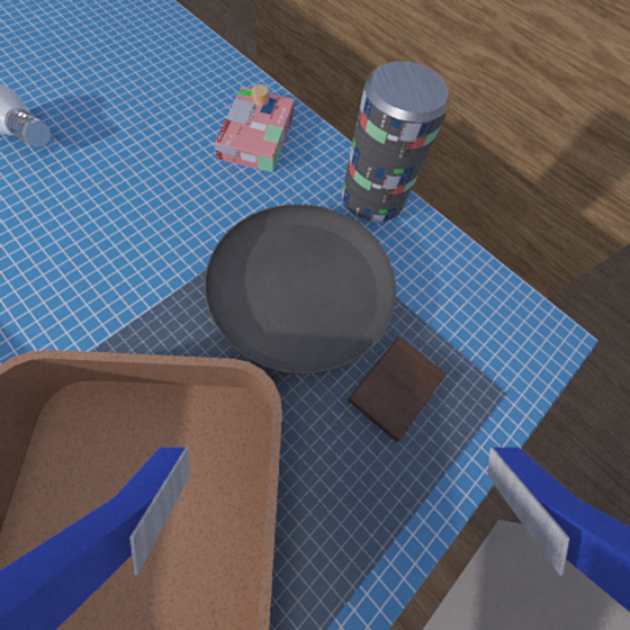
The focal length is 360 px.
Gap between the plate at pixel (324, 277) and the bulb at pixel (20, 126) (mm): 212 mm
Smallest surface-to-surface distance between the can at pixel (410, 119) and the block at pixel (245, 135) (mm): 76 mm
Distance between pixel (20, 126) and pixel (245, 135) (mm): 206 mm
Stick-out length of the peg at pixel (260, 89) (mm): 11 mm
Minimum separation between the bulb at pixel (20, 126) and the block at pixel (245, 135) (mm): 157 mm
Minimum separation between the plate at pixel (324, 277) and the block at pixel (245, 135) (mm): 63 mm
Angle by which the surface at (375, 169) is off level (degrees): 90°
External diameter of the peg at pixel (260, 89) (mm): 17 mm
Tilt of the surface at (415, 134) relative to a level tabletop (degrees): 90°
